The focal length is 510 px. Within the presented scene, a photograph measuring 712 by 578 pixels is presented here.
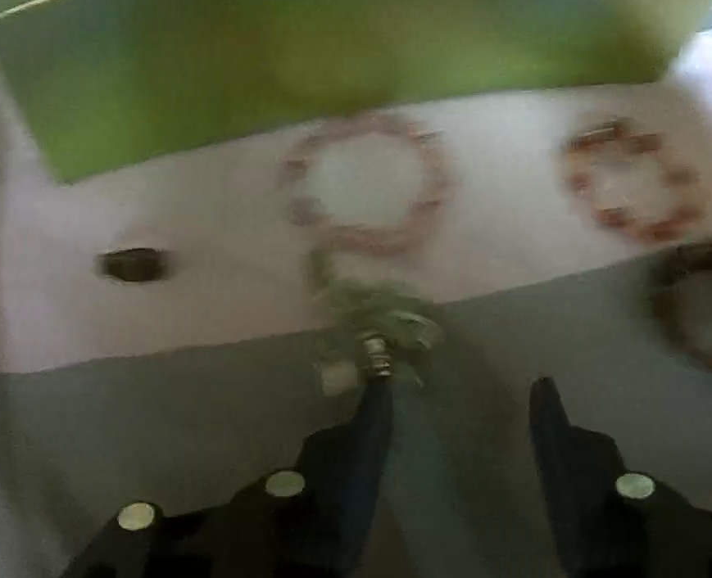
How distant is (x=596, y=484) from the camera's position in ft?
0.253

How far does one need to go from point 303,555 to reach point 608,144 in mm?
183

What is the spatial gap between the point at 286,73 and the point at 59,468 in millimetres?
134

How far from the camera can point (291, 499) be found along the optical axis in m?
0.079

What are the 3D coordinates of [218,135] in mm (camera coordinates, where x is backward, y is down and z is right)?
(-161, -50, -48)

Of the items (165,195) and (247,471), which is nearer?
(247,471)

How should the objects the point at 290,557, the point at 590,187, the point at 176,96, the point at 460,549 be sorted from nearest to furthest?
the point at 290,557 → the point at 460,549 → the point at 176,96 → the point at 590,187

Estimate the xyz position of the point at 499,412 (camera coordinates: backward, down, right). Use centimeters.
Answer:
(-13.4, 3.5, 3.9)

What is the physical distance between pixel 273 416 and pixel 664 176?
0.173m

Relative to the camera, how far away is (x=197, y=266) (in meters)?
0.146

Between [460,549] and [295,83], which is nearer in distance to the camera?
[460,549]

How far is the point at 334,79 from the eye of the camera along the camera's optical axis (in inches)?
6.08

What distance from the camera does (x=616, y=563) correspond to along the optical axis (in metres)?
0.060

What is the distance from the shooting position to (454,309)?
14.6cm

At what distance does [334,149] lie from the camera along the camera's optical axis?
16.6cm

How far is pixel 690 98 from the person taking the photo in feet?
0.652

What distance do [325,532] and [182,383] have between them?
0.073 metres
